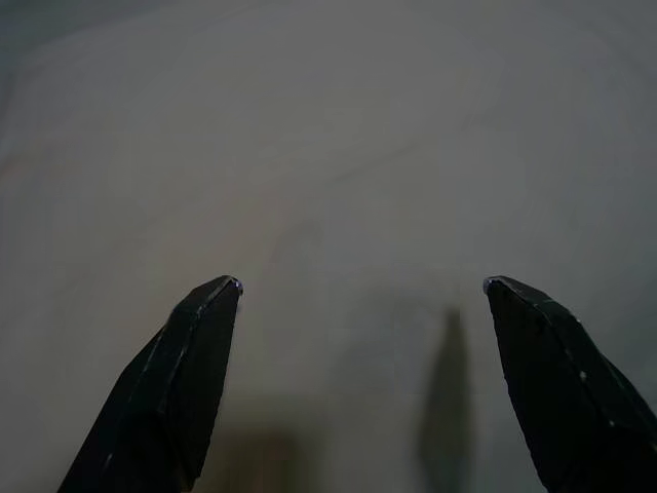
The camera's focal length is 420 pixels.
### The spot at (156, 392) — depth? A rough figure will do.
7 cm

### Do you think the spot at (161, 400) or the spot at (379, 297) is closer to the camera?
The spot at (161, 400)

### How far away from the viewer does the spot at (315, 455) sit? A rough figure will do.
11 cm

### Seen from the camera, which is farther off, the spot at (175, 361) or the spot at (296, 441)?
The spot at (296, 441)

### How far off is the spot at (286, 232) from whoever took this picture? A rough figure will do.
15 cm

